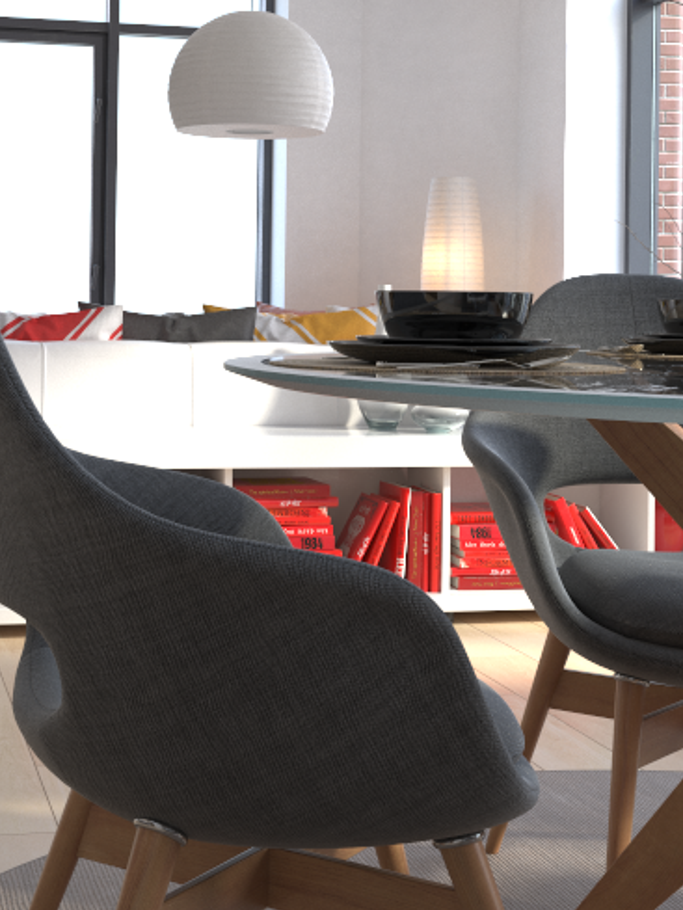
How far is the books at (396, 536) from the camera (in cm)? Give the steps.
Edge pixels: (396, 483), (391, 571)
Real size ≈ 23.7 cm
Size in pixels = √((396 - 391)² + (571 - 483)²) = 88 px
Focal length ≈ 1650 px
Depth = focal length × real size / size in pixels = 1650 × 23.7 / 88 = 444.4 cm
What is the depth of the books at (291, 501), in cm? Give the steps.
Edge pixels: (254, 499), (338, 500)
Real size ≈ 22.3 cm
Size in pixels = √((338 - 254)² + (500 - 499)²) = 84 px
Depth = focal length × real size / size in pixels = 1650 × 22.3 / 84 = 438.0 cm
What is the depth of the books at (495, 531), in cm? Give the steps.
Edge pixels: (452, 534), (554, 532)
Real size ≈ 28.2 cm
Size in pixels = √((554 - 452)² + (534 - 532)²) = 102 px
Depth = focal length × real size / size in pixels = 1650 × 28.2 / 102 = 456.2 cm
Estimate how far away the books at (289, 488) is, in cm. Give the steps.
Edge pixels: (234, 488), (330, 488)
Real size ≈ 25.7 cm
Size in pixels = 330 - 234 = 96 px
Depth = focal length × real size / size in pixels = 1650 × 25.7 / 96 = 441.7 cm
